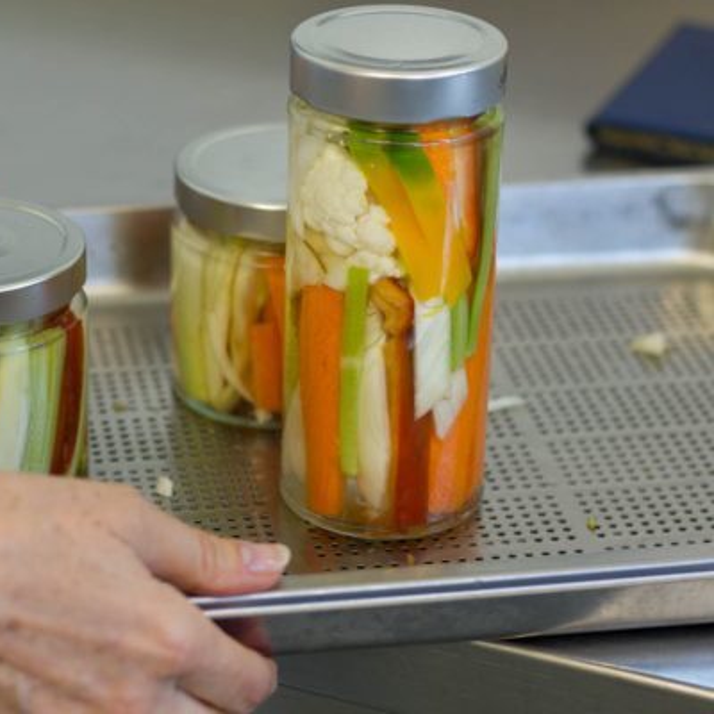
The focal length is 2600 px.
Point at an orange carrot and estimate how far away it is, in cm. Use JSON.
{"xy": [464, 432], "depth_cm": 91.5}
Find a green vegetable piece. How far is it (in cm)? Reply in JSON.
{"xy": [486, 234], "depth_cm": 88.7}
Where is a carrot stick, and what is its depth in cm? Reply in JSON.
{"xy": [322, 397], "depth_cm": 90.6}
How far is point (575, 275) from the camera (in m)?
1.136
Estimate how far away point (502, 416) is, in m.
1.026
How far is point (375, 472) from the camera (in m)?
0.913
